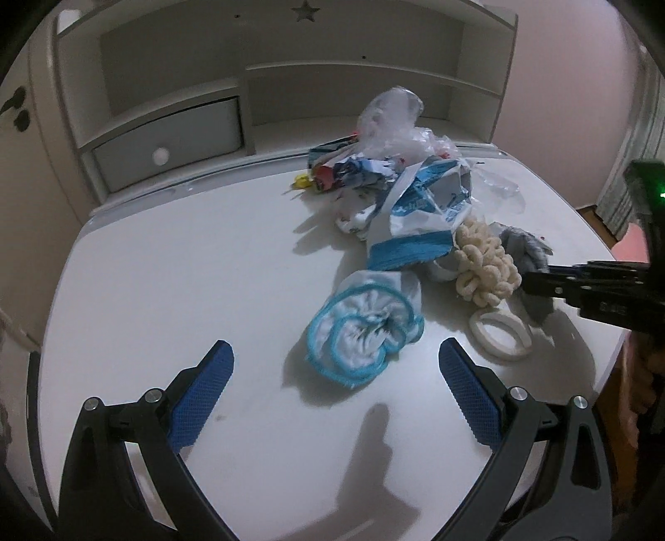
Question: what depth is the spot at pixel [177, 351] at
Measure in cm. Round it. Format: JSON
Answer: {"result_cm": 15}

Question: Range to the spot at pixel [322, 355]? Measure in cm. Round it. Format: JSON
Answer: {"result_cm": 13}

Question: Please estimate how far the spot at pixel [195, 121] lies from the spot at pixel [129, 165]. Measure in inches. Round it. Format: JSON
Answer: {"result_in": 5}

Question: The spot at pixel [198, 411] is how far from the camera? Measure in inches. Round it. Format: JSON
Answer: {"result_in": 3}

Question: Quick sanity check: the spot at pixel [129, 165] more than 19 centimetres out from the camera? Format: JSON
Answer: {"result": true}

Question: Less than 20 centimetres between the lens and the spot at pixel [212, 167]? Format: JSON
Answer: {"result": false}

